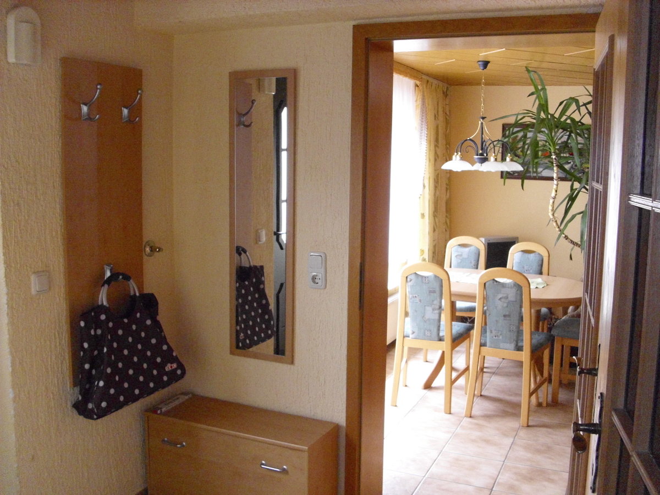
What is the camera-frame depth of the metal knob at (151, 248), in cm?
278.3
